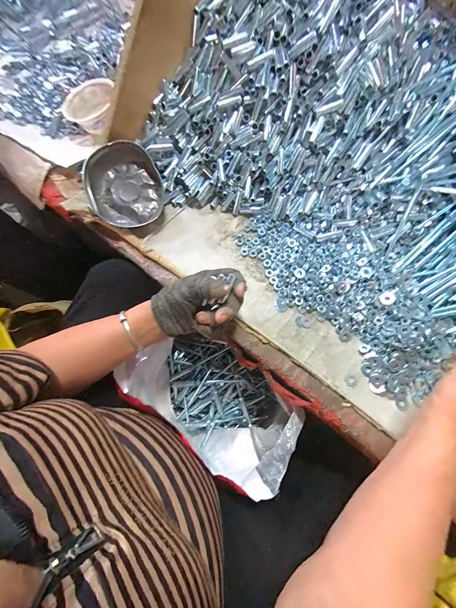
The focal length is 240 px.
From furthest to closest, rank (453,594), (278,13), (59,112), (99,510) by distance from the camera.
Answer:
(59,112) > (278,13) > (453,594) > (99,510)

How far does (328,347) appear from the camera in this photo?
0.383 m

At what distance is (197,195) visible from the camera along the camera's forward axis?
0.457 metres

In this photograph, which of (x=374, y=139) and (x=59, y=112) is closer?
(x=374, y=139)

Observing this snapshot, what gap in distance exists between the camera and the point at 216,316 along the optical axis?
312 mm

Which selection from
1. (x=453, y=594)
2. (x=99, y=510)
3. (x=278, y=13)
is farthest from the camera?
(x=278, y=13)

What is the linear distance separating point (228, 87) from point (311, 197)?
0.235 m

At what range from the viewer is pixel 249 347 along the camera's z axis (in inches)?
15.01

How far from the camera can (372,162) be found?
41.0 centimetres

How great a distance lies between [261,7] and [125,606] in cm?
72.4

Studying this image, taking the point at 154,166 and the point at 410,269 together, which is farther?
the point at 154,166

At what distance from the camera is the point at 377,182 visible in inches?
15.79

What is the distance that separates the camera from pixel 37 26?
0.556m

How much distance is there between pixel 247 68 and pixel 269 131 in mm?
100

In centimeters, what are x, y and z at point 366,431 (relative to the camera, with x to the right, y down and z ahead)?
(19.7, 18.1, 34.4)

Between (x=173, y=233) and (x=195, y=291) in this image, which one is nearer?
(x=195, y=291)

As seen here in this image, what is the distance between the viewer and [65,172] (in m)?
0.449

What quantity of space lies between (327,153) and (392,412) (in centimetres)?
42.7

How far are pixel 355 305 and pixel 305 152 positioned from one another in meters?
0.278

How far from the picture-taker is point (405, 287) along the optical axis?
0.378 meters

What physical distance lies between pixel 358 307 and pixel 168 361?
37.9cm

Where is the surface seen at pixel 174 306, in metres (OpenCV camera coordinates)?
(-0.071, 0.004, 0.322)

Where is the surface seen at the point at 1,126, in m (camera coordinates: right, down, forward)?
(-0.447, -0.349, 0.477)
